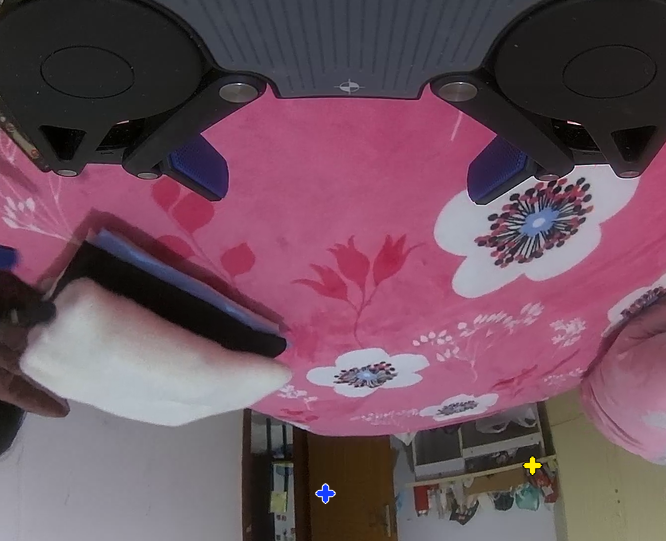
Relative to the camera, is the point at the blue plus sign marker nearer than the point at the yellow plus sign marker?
No

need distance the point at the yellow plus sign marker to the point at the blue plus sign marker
Approx. 1367 mm

